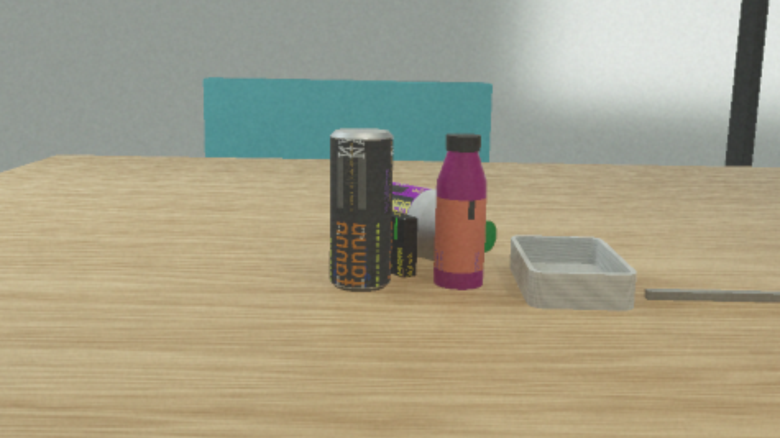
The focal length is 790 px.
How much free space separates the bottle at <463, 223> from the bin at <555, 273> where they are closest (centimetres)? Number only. 3.0
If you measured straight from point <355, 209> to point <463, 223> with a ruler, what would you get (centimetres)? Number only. 9.3
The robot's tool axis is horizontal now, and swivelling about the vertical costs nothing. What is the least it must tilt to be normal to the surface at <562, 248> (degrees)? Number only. 0
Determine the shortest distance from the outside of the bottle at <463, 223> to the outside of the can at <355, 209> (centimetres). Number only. 3.8
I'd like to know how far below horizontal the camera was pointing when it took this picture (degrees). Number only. 12
